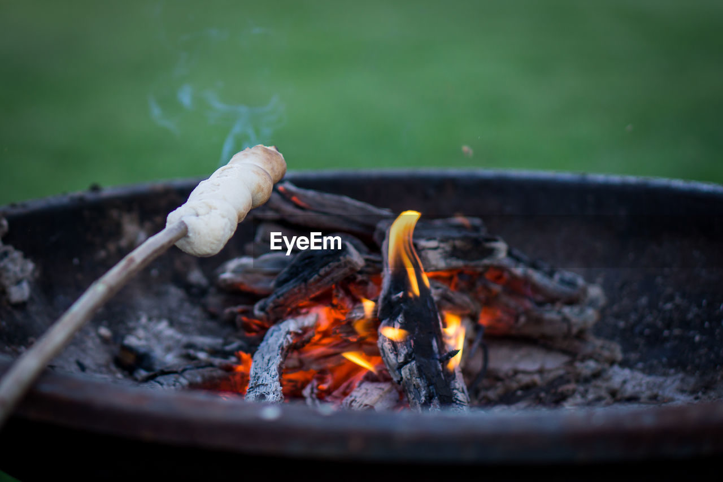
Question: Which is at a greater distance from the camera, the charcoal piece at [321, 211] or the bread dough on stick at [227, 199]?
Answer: charcoal piece

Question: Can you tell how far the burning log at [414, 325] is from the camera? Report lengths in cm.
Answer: 81.2

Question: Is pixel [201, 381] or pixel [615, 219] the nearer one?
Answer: pixel [201, 381]

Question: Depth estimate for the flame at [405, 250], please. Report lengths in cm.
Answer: 88.9

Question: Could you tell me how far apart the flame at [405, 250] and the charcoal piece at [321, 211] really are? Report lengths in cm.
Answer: 13.4

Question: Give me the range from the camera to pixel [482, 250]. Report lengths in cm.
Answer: 95.1

